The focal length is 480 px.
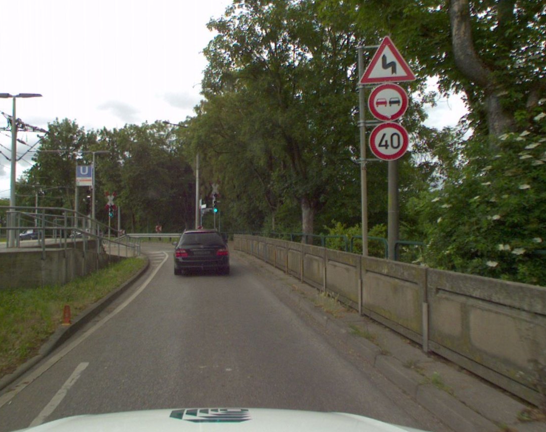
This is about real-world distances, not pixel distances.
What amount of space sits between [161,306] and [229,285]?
3251mm

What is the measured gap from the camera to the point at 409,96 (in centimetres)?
734

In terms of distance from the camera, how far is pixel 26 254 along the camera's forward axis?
9.42 metres

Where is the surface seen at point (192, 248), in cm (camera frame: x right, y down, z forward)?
(-247, 94, 1410)

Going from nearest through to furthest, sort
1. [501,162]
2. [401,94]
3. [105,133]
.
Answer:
[401,94], [501,162], [105,133]

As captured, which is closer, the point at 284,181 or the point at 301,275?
the point at 301,275

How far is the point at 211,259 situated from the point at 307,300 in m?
5.74

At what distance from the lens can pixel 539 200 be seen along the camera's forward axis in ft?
27.1

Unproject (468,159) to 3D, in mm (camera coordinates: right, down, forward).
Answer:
(3247, -942, 8845)

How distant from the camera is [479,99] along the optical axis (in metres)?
10.4

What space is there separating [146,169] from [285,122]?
1131 inches

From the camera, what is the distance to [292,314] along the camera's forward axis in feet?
27.1

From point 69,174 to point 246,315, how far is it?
6483 centimetres

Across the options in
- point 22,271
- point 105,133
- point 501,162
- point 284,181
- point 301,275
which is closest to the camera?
point 501,162

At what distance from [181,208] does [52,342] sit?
2258 inches

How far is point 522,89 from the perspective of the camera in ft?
29.7

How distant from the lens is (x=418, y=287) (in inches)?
222

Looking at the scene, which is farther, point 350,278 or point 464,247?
point 464,247

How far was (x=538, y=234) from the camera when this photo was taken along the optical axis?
27.7 ft

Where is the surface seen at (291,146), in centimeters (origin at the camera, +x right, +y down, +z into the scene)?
(72, -335, 2410)

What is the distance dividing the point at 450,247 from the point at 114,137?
44872 mm

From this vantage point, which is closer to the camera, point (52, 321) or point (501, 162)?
point (52, 321)

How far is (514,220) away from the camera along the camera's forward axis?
26.3 feet
